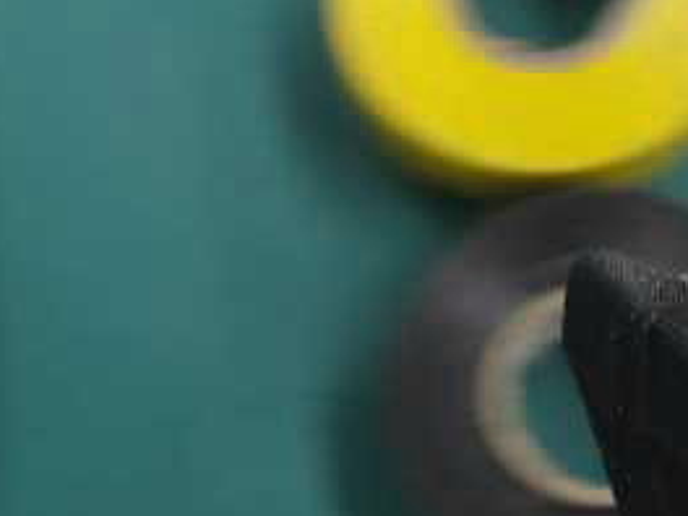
Question: depth of point (43, 102)
Use cm. Number only.
Answer: 31.2

Question: How much distance lies between point (256, 199) and point (347, 201), point to point in cm? Number only.
Answer: 1.7

Question: How distant is point (314, 340) from point (308, 24) in cm? Number only.
Answer: 6.2

Question: Depth reading at point (314, 340) in cm? Number only.
Answer: 29.5

Question: Is point (256, 199) less than 70 centimetres out from the lens? Return a boolean.
Answer: True

Question: I want to know how far point (43, 102) is from point (360, 144). Use cm. Number only.
Answer: 6.1

